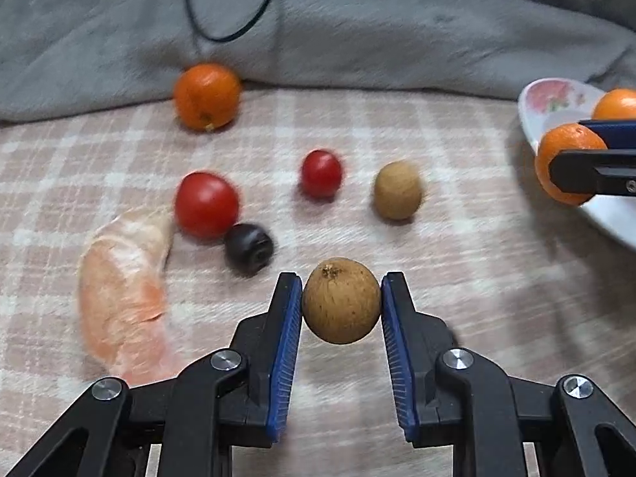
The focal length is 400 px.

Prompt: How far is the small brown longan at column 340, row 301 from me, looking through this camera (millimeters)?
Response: ~111mm.

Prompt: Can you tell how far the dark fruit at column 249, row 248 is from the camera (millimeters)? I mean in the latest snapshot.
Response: ~171mm.

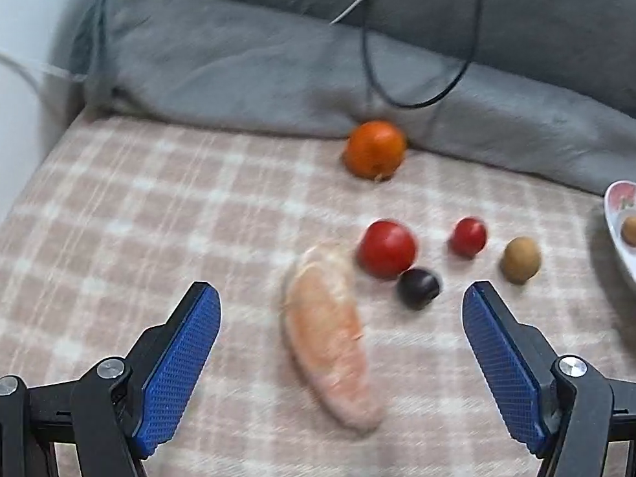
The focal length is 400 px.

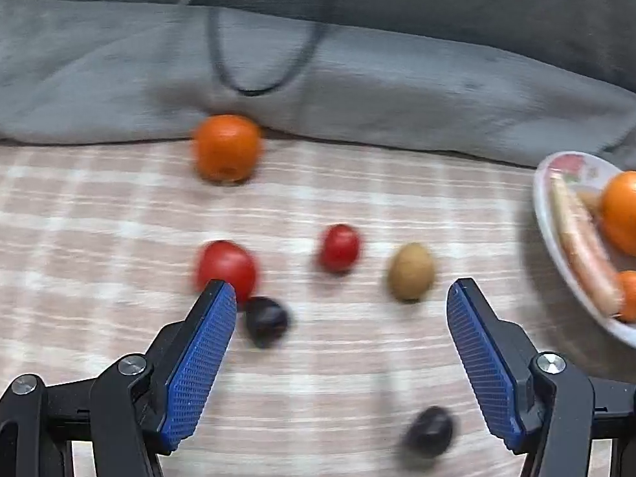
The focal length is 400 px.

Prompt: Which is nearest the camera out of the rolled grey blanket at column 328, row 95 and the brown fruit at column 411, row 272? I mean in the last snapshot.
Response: The brown fruit.

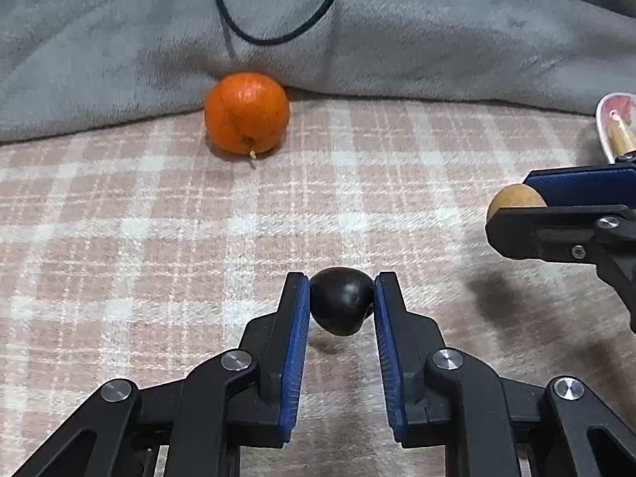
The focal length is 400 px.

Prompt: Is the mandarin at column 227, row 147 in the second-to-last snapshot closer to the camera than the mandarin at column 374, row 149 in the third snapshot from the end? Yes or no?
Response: Yes.

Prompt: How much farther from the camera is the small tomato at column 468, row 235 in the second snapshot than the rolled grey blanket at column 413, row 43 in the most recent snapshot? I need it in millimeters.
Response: 33mm.

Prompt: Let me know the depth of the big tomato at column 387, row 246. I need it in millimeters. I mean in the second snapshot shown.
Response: ~219mm.

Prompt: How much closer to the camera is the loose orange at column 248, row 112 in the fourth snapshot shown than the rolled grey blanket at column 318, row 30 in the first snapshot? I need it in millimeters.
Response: 77mm.

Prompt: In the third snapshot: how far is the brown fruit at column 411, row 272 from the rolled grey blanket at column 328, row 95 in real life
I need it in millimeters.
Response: ~123mm.

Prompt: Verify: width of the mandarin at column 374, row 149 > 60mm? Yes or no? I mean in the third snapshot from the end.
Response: No.

